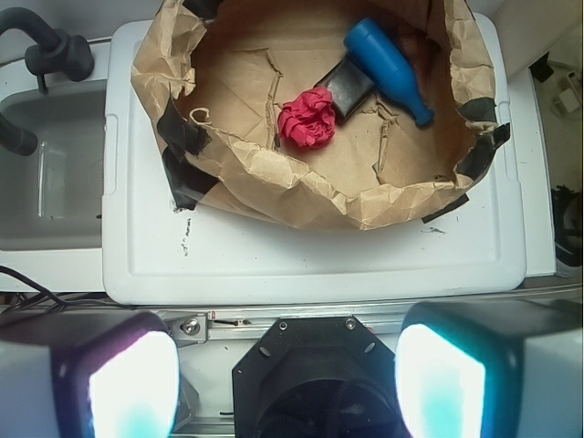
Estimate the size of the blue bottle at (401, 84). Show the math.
Actual span ≈ 11.1 cm
Opposite edges: (353, 27), (431, 119)
Apparent span = √((431 - 353)² + (119 - 27)²) = 121 px
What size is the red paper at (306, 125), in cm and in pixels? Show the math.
Actual span ≈ 4.9 cm
Opposite edges: (306, 91), (306, 148)
Apparent span = 148 - 91 = 57 px
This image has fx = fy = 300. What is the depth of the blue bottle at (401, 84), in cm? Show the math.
Depth = focal length · actual span / apparent span = 300 · 11.1 / 121 = 27.5 cm
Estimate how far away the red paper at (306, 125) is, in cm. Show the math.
Depth = focal length · actual span / apparent span = 300 · 4.9 / 57 = 25.8 cm
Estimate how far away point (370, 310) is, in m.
0.27
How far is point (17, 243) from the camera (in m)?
0.29
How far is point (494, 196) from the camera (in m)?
0.28
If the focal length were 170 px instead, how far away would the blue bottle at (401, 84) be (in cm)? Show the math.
Depth = focal length · actual span / apparent span = 170 · 11.1 / 121 = 15.6 cm
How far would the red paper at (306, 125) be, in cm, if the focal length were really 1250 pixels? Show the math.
Depth = focal length · actual span / apparent span = 1250 · 4.9 / 57 = 107.5 cm
